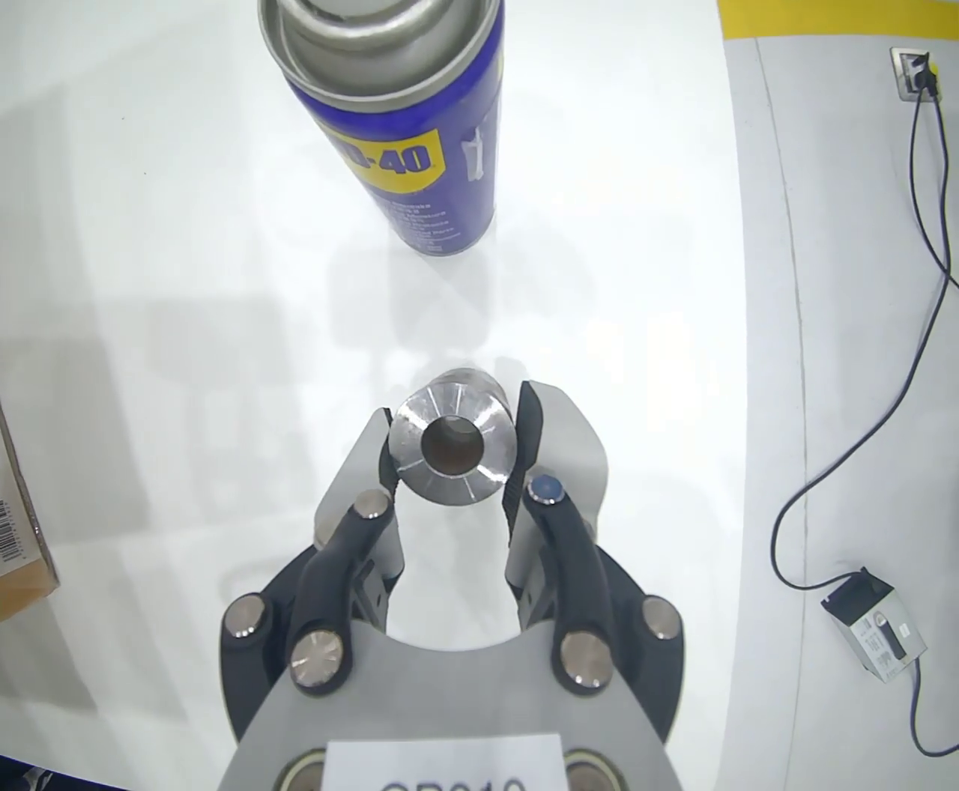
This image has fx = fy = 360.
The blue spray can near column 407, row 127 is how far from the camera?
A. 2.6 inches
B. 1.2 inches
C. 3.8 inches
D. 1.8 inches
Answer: A
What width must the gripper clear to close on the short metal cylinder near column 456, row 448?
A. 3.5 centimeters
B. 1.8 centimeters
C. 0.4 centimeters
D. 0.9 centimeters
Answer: A
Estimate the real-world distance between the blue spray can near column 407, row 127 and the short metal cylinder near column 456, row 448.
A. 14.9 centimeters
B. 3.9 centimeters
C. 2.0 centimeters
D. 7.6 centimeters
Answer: D
